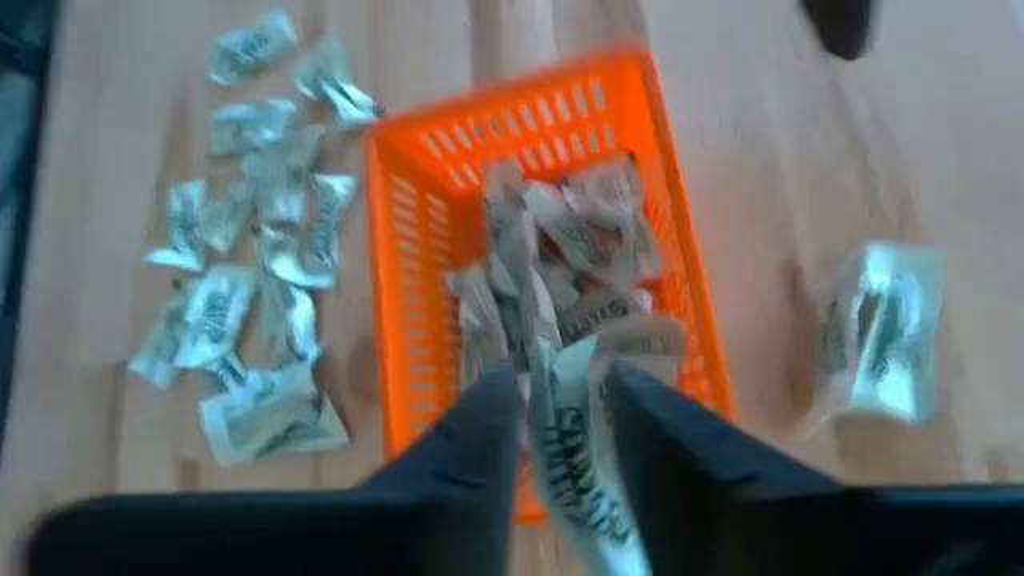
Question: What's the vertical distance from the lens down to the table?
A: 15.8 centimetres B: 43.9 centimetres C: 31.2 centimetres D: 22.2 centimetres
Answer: D

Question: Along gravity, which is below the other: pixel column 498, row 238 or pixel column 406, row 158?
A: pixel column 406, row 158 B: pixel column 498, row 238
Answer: B

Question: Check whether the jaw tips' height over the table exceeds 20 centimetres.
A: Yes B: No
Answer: B

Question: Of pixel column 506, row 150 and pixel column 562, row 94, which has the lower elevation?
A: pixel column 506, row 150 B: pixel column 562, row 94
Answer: A

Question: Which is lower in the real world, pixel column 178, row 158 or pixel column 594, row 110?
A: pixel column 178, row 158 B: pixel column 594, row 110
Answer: A

